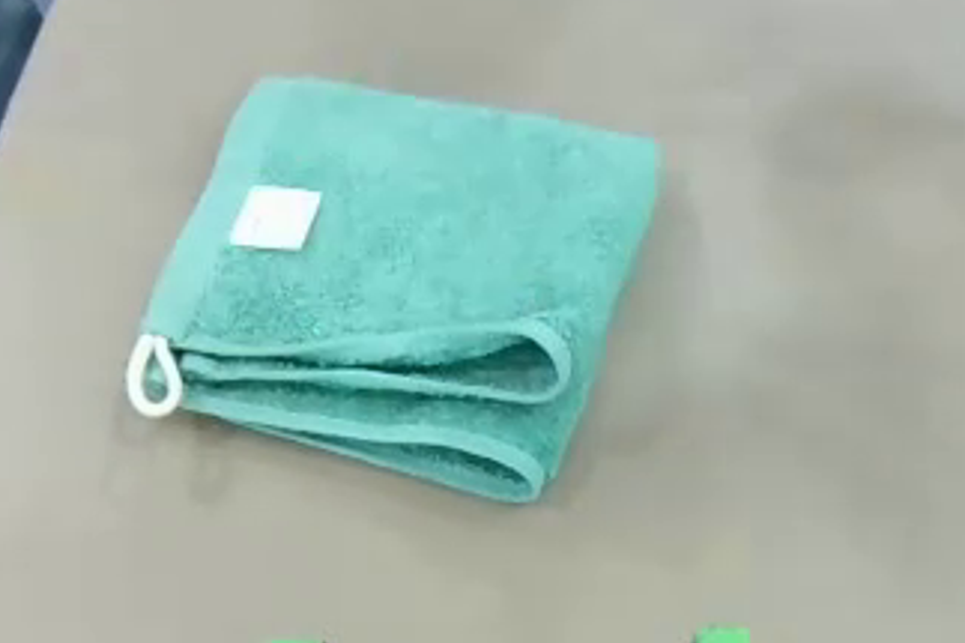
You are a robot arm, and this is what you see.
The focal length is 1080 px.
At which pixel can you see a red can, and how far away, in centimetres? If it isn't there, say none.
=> none
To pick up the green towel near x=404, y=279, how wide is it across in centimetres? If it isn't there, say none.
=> approximately 17.8 centimeters
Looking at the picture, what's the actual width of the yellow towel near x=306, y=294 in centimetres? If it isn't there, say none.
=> none
